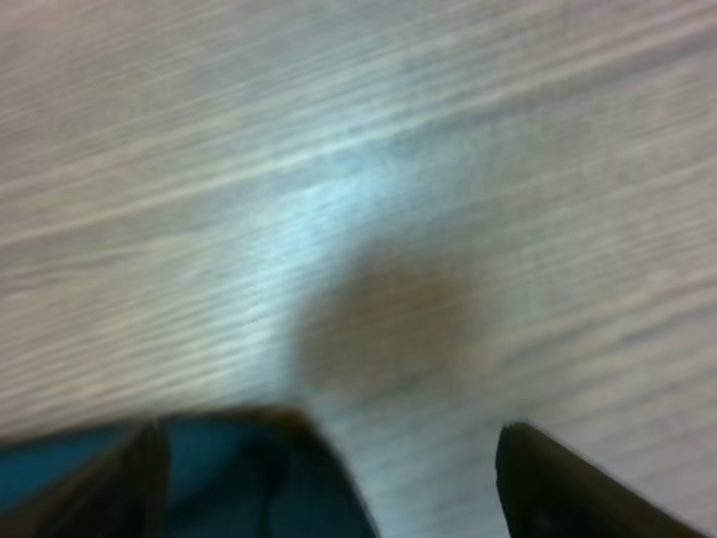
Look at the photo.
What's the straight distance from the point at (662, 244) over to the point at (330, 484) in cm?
15.3 cm

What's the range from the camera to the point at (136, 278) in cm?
It's about 19.3 cm away.

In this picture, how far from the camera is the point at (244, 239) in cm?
Somewhere near 19.0 cm.

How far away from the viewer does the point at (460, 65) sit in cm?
Roughly 18.3 cm from the viewpoint.

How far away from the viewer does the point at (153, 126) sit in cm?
19.0 cm.

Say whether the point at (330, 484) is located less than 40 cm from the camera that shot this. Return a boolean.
True

